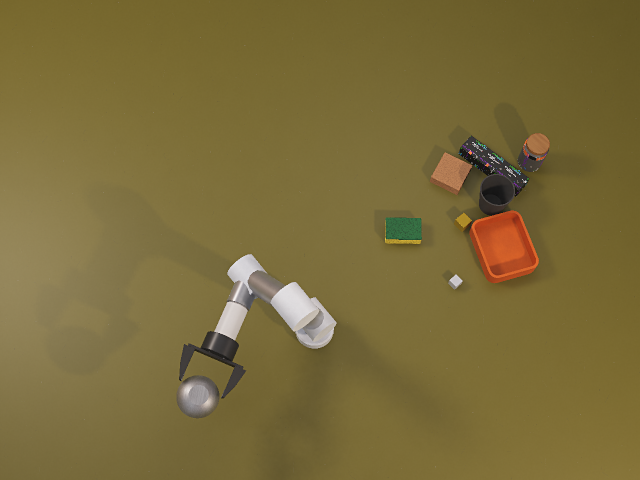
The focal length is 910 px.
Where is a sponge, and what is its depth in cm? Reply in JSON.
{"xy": [403, 230], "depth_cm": 225.2}
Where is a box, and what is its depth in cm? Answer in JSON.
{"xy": [451, 173], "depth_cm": 231.2}
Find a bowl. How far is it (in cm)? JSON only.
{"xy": [197, 396], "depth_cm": 189.5}
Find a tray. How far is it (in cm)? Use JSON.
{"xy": [503, 246], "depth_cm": 227.1}
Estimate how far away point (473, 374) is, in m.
2.156
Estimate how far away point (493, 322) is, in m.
2.202
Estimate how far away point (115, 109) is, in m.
2.405
